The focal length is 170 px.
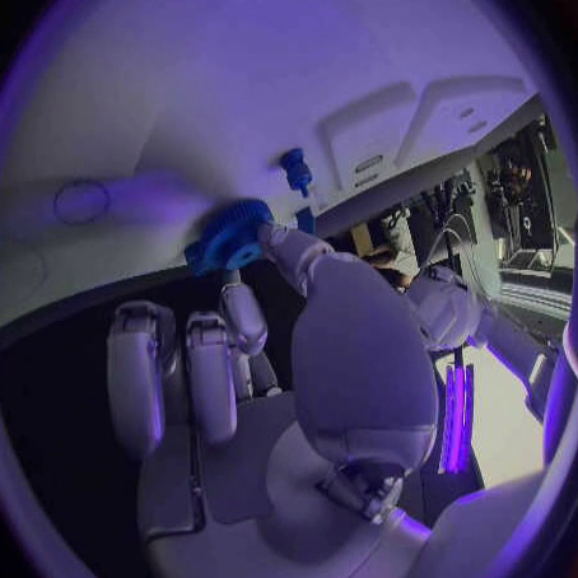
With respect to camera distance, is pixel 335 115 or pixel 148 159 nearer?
pixel 148 159

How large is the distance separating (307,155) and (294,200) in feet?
0.230

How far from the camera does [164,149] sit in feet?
0.151

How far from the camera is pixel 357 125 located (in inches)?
3.09

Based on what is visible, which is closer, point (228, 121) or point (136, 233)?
point (228, 121)

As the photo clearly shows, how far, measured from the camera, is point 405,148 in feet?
0.390

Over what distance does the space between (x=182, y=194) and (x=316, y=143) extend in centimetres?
8.0

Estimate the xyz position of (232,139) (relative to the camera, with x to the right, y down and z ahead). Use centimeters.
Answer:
(-2.4, -5.1, 6.1)

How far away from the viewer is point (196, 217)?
105 mm

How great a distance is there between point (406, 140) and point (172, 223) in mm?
187

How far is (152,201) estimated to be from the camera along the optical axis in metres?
0.065

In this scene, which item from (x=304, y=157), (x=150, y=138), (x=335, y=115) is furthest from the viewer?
(x=304, y=157)

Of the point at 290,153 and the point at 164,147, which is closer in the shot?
the point at 164,147

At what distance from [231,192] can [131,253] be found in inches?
3.18

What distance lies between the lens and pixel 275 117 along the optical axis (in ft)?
0.196

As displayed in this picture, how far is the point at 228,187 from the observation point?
95mm

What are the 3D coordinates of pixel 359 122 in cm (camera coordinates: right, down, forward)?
(4.1, -7.6, 7.7)

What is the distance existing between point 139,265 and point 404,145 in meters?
0.244

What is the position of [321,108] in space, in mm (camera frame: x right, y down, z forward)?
(16, -67, 63)

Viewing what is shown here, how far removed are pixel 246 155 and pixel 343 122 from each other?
0.055 metres

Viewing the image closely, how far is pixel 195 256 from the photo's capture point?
0.438ft

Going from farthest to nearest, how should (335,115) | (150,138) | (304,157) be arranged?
1. (304,157)
2. (335,115)
3. (150,138)

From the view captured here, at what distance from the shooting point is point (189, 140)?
0.162 ft
